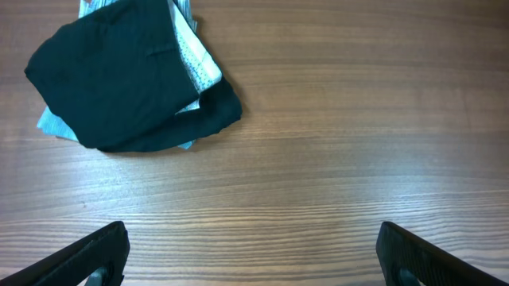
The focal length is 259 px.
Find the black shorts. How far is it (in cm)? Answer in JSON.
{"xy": [120, 72], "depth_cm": 36.3}
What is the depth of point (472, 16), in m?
0.599
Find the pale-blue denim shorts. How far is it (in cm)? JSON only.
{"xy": [55, 126], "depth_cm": 41.4}
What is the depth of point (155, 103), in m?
0.363
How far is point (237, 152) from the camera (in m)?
0.458
